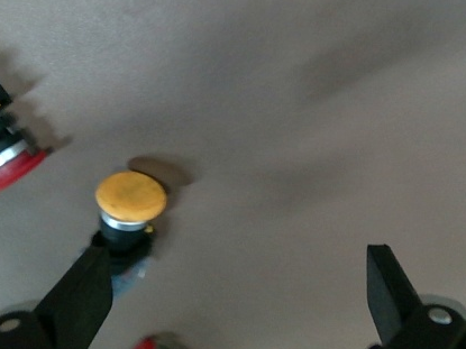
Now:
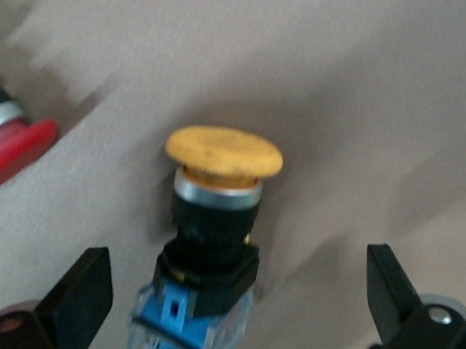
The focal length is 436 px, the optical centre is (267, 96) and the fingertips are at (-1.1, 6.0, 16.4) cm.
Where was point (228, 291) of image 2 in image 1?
[125, 264]
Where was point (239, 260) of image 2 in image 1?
[135, 249]
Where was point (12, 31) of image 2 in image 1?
[23, 94]
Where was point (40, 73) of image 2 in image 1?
[39, 119]
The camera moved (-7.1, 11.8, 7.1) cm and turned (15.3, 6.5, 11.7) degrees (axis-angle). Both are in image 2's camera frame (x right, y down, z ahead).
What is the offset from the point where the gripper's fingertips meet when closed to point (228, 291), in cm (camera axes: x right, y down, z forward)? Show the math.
Same point in image 1: (125, 264)
Lens distortion: small
With the camera's turn undone = (125, 264) rotated by (-15.3, -6.5, -11.7) degrees = (97, 468)
Disparity in y = 468 - 291 = 177 px
Pixels from centre = 468 - 96 = 372 px
Depth = (focal length * move down - pixels from centre * move ahead) / disparity = (436 * 11.8 - 372 * 7.1) / 177 = (5144.8 - 2641.2) / 177 = 2503.6 / 177 = 14.1 cm
Right of the camera = (x - centre x) * depth / focal length = (228 - 267) * 14.1 / 436 = -1.3 cm
Down from the camera = (y - centre y) * depth / focal length = (291 - 96) * 14.1 / 436 = 6.3 cm
Offset = (right, down, depth) - fingertips = (-1.3, 6.3, 14.1) - (-1.1, 6.0, 16.4) = (-0.2, 0.3, -2.3) cm
Is that point where the fingertips would close? yes
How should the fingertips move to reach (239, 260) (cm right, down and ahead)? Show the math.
Same point in image 1: (135, 249)
Lens distortion: small
With the camera's turn undone = (135, 249) rotated by (-15.3, -6.5, -11.7) degrees = (107, 443)
Disparity in y = 443 - 260 = 183 px
Pixels from centre = 443 - 96 = 347 px
Depth = (focal length * move down - pixels from centre * move ahead) / disparity = (436 * 11.8 - 347 * 7.1) / 183 = (5144.8 - 2463.7) / 183 = 2681.1 / 183 = 14.7 cm
Right of the camera = (x - centre x) * depth / focal length = (239 - 267) * 14.7 / 436 = -0.9 cm
Down from the camera = (y - centre y) * depth / focal length = (260 - 96) * 14.7 / 436 = 5.5 cm
Offset = (right, down, depth) - fingertips = (-0.9, 5.5, 14.7) - (-1.1, 6.0, 16.4) = (0.2, -0.5, -1.7) cm
Is that point where the fingertips would close? yes
